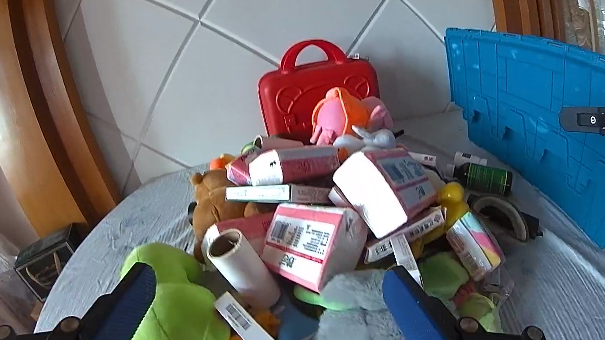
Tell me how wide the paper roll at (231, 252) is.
4.3 cm
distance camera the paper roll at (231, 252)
27.2 cm
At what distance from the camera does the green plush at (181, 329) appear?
25.2 cm
